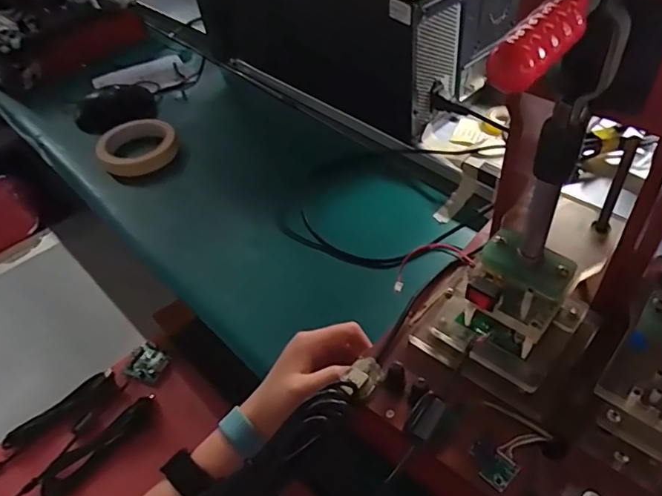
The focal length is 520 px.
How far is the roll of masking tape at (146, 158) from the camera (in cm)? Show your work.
Edges: (95, 147), (179, 147)
True span ≈ 11.2 cm
Apparent span = 179 − 95 = 84 px
Depth = focal length × true span ÷ apparent span = 520 × 11.2 ÷ 84 = 69.3 cm
